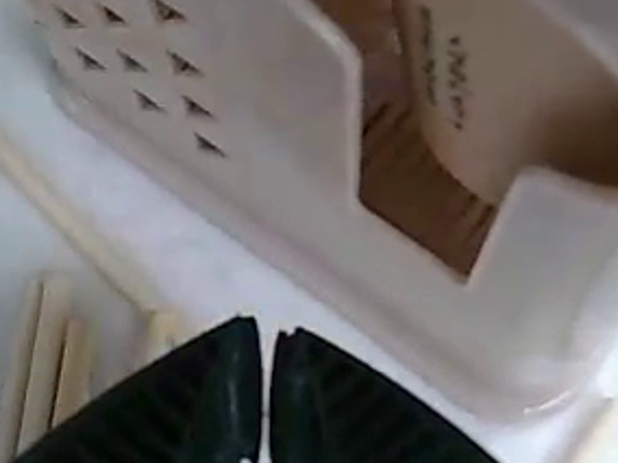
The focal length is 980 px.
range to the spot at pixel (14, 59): 25 centimeters
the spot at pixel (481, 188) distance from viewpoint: 13 centimeters
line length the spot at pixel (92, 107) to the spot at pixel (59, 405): 7 centimeters
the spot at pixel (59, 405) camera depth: 21 centimeters
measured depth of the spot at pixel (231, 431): 13 centimeters
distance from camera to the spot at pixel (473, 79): 11 centimeters
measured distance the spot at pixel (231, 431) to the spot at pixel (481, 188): 5 centimeters
